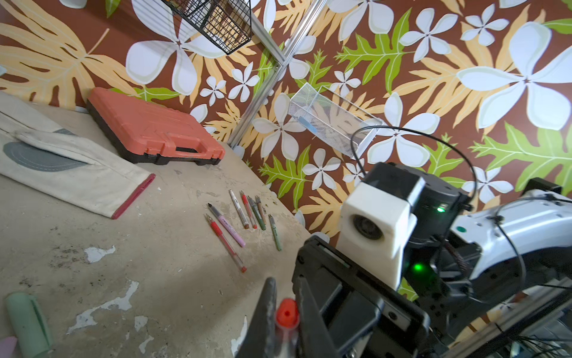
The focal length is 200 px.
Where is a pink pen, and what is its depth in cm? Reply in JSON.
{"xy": [221, 218], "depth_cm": 43.9}
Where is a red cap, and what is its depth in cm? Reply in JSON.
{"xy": [287, 313], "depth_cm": 7.3}
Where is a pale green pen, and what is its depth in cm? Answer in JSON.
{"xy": [273, 224], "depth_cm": 56.8}
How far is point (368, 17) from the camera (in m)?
0.68
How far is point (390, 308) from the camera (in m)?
0.14
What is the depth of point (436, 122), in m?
0.60
